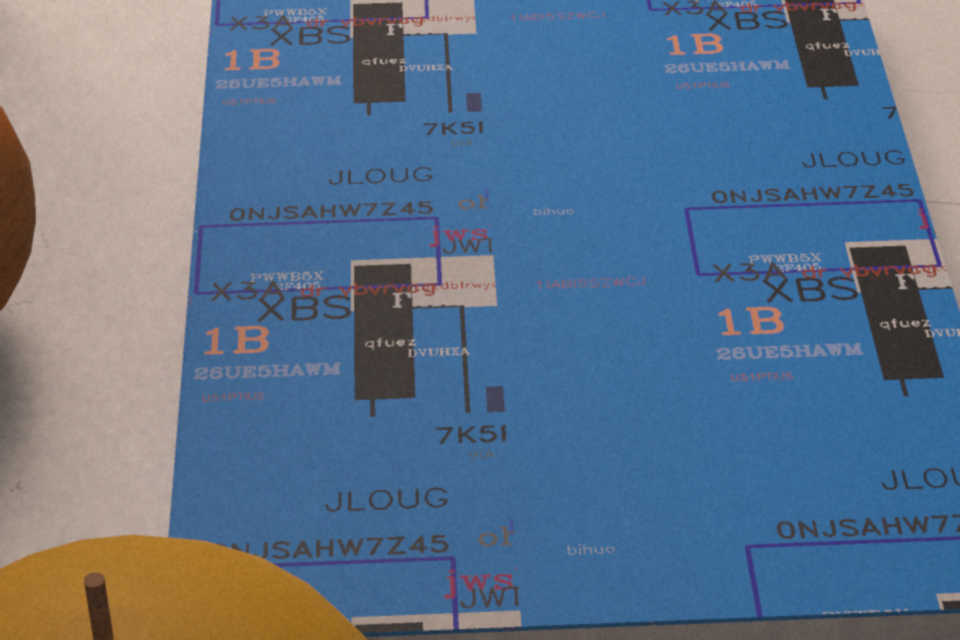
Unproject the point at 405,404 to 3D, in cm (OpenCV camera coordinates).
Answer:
(-1.3, 1.5, 42.6)

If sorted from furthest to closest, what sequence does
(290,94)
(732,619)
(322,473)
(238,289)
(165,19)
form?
(165,19) → (290,94) → (238,289) → (322,473) → (732,619)

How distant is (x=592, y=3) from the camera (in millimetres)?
527

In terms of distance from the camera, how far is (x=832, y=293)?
448mm

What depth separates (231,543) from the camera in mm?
400

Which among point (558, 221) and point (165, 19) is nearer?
point (558, 221)

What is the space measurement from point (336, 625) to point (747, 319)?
0.145 meters

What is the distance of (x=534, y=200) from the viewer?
1.547 feet

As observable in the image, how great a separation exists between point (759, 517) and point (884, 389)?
4.0 centimetres

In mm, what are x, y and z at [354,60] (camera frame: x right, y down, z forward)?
(-26, -54, 511)

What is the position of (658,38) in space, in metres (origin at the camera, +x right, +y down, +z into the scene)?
(0.037, -0.059, 0.516)

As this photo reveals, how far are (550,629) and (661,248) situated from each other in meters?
0.099

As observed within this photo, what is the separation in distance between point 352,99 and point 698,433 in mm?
120

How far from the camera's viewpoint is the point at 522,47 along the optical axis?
51.4cm

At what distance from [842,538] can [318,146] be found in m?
0.144

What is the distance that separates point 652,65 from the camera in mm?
508

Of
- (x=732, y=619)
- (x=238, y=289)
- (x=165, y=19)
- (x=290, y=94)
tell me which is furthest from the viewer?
(x=165, y=19)

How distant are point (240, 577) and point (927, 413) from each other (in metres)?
0.151

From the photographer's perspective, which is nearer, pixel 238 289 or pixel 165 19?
pixel 238 289

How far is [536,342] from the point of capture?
438 millimetres

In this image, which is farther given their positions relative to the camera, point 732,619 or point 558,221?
point 558,221

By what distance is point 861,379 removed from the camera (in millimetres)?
429

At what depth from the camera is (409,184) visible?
0.476 metres
